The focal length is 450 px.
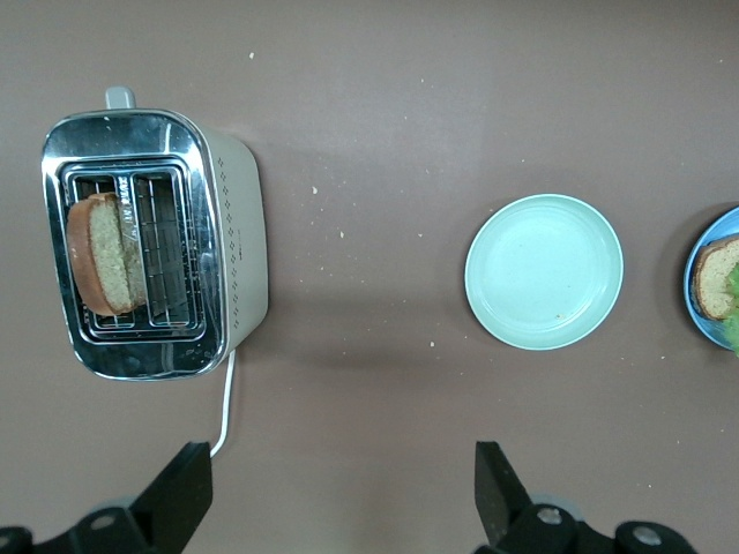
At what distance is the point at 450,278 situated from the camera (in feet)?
1.92

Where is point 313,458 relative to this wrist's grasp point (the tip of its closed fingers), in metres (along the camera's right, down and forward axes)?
(-0.075, 0.189, 0.469)

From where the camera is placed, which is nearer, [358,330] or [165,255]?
[165,255]

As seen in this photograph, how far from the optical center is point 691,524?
64.3cm

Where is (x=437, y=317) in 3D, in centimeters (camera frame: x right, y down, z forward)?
(8.5, 4.8, 59.5)

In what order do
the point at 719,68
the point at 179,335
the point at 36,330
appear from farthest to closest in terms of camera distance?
the point at 36,330 > the point at 719,68 > the point at 179,335

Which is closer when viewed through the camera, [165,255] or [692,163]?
[165,255]

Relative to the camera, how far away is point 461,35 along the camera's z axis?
53.5 cm

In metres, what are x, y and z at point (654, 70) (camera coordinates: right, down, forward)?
(0.341, -0.257, 0.539)

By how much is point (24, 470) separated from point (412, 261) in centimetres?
63.6

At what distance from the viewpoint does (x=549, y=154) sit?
558 millimetres

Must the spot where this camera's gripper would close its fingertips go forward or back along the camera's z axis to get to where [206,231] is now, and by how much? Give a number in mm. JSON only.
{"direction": "forward", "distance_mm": 234}

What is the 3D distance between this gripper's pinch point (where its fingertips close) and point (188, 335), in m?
0.30

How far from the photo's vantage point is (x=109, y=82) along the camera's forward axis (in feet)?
1.80

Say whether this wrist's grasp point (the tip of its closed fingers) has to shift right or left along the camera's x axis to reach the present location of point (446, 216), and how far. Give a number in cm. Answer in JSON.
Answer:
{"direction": "right", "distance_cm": 10.4}

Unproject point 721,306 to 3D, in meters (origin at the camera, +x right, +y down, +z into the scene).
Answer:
(0.440, 0.031, 0.560)

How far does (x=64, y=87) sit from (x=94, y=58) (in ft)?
0.17

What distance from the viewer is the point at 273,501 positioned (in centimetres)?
64.7

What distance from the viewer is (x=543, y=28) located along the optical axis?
532 millimetres

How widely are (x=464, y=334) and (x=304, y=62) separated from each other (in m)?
0.40

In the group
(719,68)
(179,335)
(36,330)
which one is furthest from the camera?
(36,330)

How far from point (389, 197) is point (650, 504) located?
576mm

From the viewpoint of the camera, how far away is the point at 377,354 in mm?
606

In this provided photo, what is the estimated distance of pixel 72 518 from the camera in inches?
25.88

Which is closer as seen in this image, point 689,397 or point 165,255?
point 165,255

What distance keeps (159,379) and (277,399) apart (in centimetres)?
22.0

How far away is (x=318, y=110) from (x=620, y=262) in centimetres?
42.4
